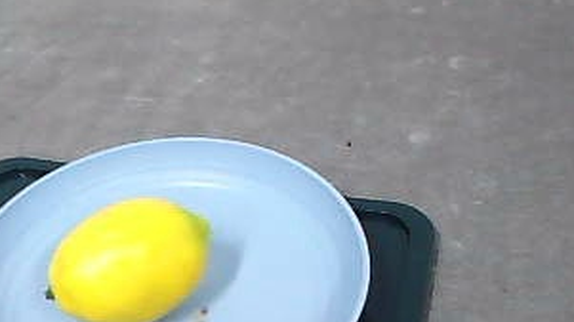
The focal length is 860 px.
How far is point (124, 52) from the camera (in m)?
0.634
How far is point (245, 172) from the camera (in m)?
0.472
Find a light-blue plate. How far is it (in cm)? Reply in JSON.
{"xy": [288, 273], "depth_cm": 42.5}
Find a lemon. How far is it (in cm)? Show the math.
Location: (126, 265)
Edge pixels: (71, 233), (190, 292)
Size in pixels = √((190 − 71)² + (292 − 233)²) = 133 px
True size ≈ 6.1 cm
Distance from the camera = focal length × true size ÷ size in pixels = 860 × 6.1 ÷ 133 = 39.4 cm
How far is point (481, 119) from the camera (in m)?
0.523
